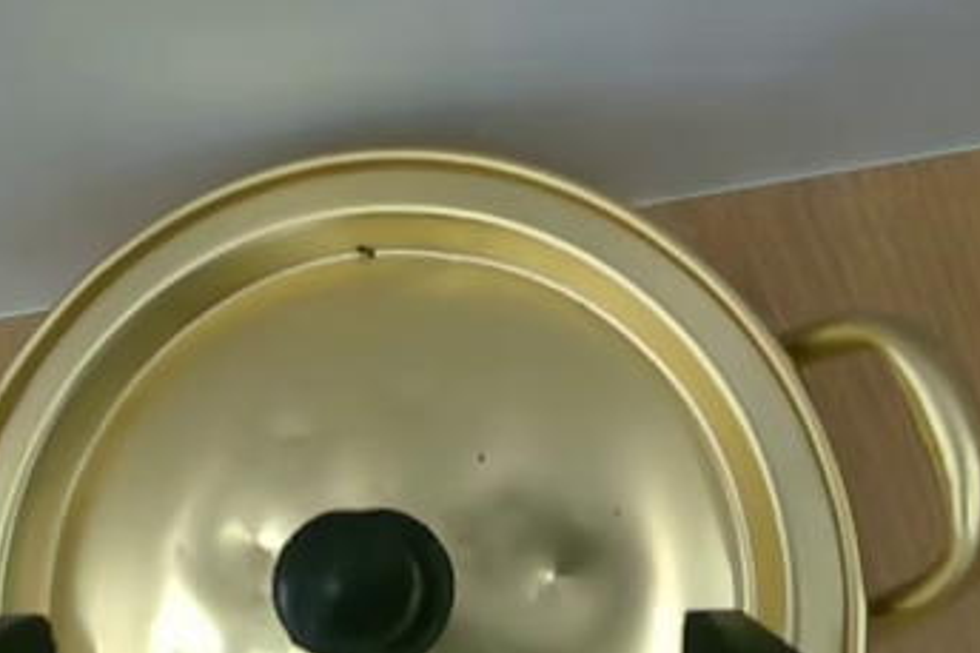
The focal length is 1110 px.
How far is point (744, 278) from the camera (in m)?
0.281
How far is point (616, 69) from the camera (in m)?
0.217
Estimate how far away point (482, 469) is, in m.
0.203
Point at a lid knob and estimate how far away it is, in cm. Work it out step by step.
Location: (366, 585)
Edge pixels: (274, 590), (451, 590)
Size in the image = 451 - 274 = 177 px
Real size ~ 3.0 cm
Distance = focal length * real size / size in the image = 1110 * 3.0 / 177 = 18.8 cm
